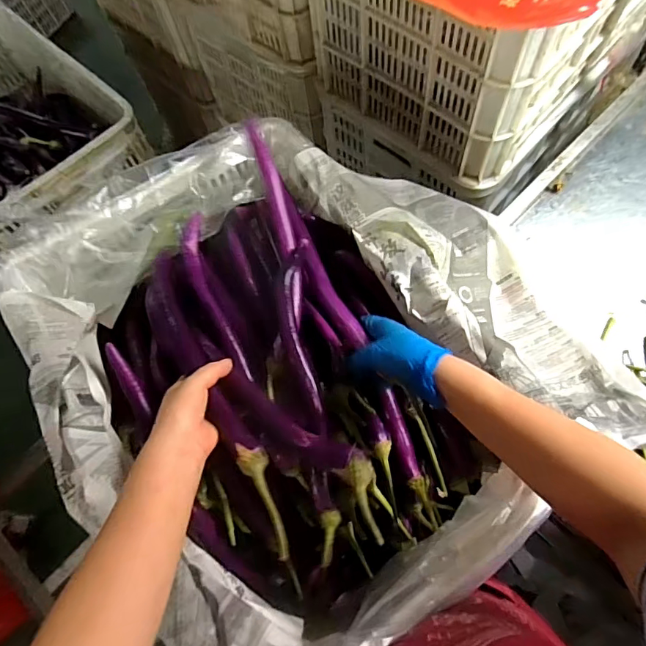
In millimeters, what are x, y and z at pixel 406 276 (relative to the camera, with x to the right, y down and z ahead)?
(101, -53, 537)

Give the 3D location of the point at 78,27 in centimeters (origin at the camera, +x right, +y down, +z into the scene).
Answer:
(-105.5, -128.8, 218.1)

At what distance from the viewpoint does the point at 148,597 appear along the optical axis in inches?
13.84

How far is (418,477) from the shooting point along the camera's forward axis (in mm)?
529

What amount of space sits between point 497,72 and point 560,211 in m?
0.218

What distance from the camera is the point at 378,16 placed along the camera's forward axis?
2.268 feet

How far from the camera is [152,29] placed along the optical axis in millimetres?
1226

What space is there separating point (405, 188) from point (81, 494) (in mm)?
582

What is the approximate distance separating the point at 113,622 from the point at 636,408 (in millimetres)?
495

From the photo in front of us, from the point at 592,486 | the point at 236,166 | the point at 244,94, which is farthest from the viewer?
the point at 244,94

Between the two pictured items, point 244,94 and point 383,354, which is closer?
point 383,354

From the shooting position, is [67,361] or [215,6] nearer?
[67,361]

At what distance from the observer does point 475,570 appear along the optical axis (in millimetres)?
399

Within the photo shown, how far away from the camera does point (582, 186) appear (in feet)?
2.264

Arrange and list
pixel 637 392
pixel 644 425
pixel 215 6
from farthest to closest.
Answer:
pixel 215 6
pixel 637 392
pixel 644 425

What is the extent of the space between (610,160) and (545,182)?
0.423 ft

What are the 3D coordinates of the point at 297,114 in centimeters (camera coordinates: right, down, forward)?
(-5.0, -45.9, 104.5)

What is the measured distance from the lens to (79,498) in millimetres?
480

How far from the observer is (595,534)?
1.072 ft

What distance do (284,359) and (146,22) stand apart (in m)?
1.134

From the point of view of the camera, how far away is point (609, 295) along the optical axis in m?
0.606

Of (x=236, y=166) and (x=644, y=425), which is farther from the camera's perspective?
(x=236, y=166)

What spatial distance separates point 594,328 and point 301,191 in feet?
1.399
